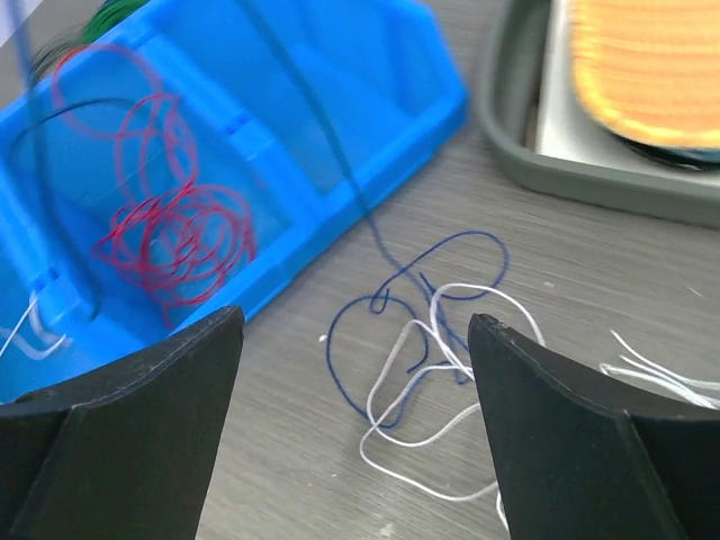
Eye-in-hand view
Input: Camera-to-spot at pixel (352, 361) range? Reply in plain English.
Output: The spot at pixel (352, 361) is at a depth of 324 mm.
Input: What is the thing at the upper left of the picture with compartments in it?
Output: It's a blue divided storage bin with stringy things inside.
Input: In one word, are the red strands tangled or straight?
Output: Tangled
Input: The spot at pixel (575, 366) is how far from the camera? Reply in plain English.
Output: Seen from the camera, the spot at pixel (575, 366) lies at a depth of 95 mm.
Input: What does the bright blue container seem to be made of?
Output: It seems to be made of plastic.
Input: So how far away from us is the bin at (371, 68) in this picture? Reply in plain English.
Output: Relative to the camera, the bin at (371, 68) sits at a depth of 400 mm.
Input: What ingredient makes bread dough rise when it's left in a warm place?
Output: Yeast
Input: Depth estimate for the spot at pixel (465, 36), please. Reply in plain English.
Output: Relative to the camera, the spot at pixel (465, 36) sits at a depth of 426 mm.
